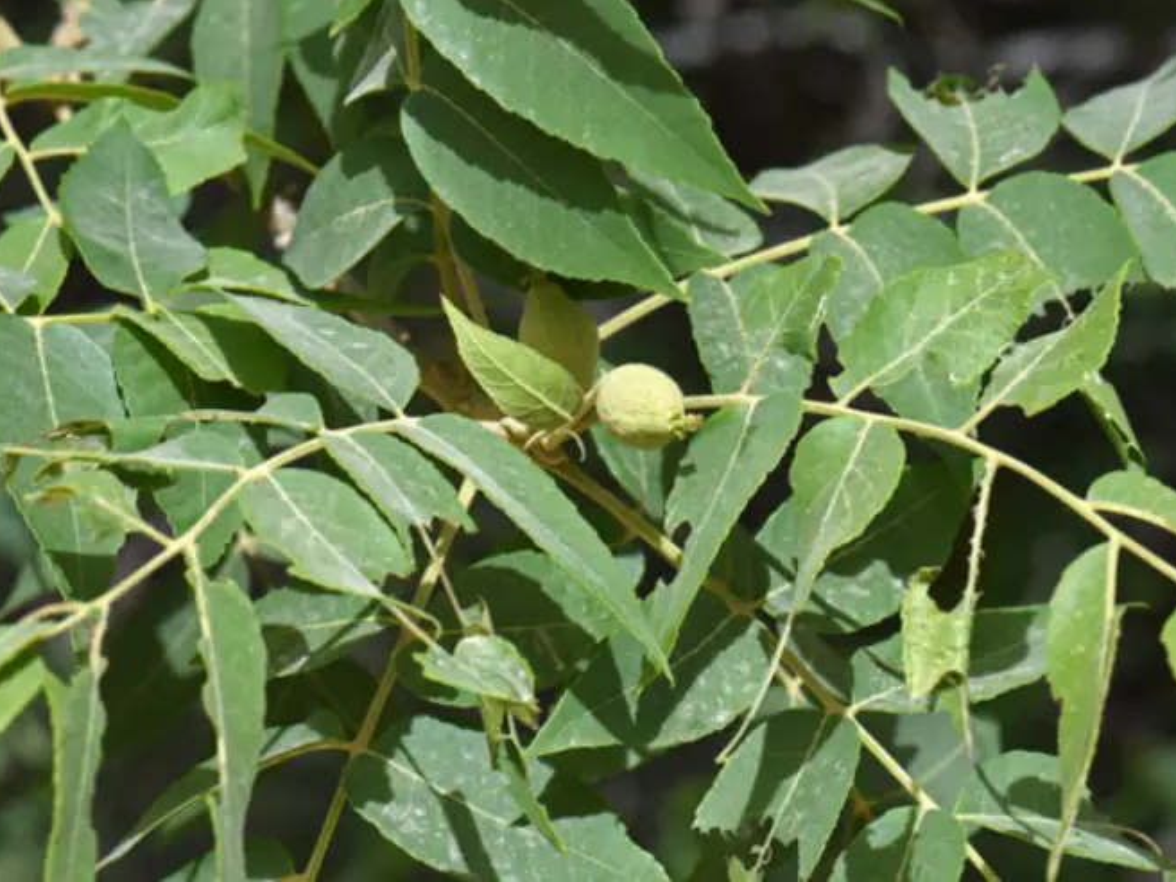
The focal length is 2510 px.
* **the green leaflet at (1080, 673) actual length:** 0.079m
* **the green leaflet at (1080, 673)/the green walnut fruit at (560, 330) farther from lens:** the green walnut fruit
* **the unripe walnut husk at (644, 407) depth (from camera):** 0.675m
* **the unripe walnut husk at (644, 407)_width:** 0.022m
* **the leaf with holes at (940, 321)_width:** 0.032m
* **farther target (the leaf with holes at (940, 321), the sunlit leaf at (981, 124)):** the sunlit leaf
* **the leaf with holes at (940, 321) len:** 0.064m
